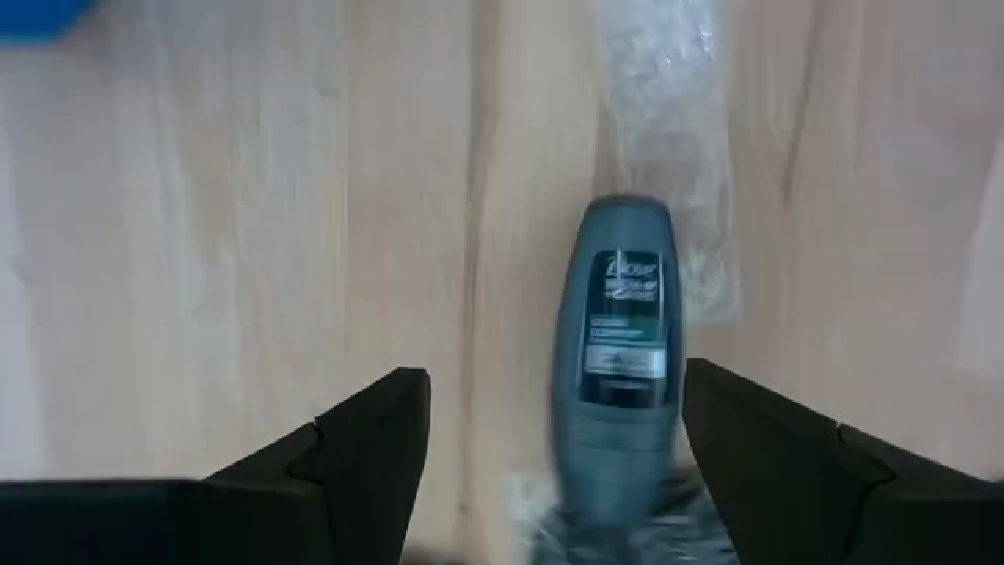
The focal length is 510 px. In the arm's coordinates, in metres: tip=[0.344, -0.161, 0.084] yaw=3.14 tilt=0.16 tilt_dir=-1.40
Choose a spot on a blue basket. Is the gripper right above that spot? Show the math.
Blue basket: at (40, 25)
Going straight down, the gripper lands at: (540, 296)
Offset right in the image ≈ -0.177 m
Offset up in the image ≈ 0.098 m
Image right, in the arm's axes = (cos(yaw), sin(yaw)) = (cos(3.14), sin(3.14)) = (-1.000, 0.002)
Image up, in the arm's axes = (-sin(yaw), cos(yaw)) = (-0.002, -1.000)
Move = offset right · image right + offset up · image up = -0.177 · (-1.000, 0.002) + 0.098 · (-0.002, -1.000) = (0.177, -0.098) m
Goal = tip + move = (0.344, -0.161) + (0.177, -0.098) = (0.521, -0.259) m
Length of the move = √(0.177² + (-0.098)²) = 0.202 m
Lined up (within 0.02 m)? 0.202 ≥ 0.02, so no
